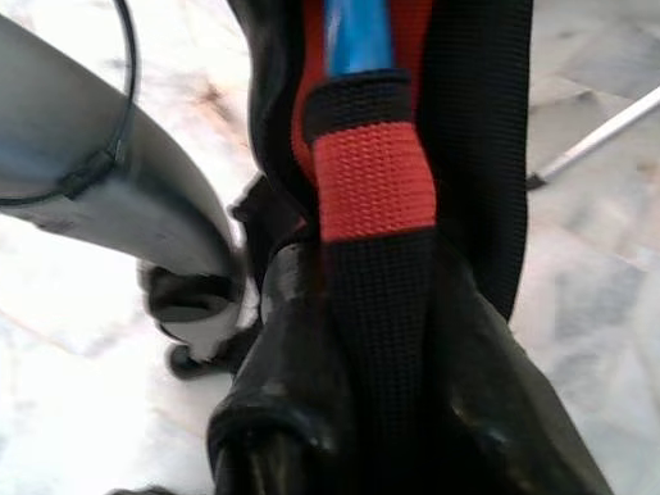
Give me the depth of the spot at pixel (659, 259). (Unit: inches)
approximately 34.9 inches
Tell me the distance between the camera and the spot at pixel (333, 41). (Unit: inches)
approximately 2.5 inches
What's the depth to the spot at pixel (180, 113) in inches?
approximately 37.5 inches
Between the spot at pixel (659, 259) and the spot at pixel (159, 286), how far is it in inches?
approximately 32.9 inches
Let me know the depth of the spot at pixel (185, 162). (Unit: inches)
approximately 13.2 inches
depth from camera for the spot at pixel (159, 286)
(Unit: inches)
approximately 16.3 inches
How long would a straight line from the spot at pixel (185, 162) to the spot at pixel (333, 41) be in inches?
approximately 11.4 inches
